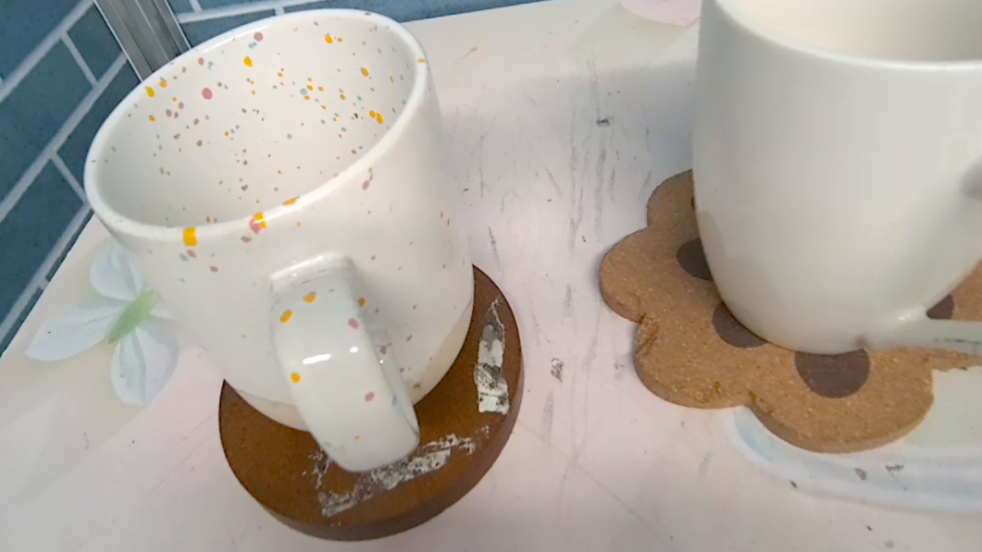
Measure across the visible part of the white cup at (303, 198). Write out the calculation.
True size ≈ 11.7 cm
Endpoints: (201, 46), (430, 388)
Size in the image = √((430 - 201)² + (388 - 46)²) = 412 px
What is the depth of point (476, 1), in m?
0.431
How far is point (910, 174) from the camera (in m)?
0.126
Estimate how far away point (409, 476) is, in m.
0.187
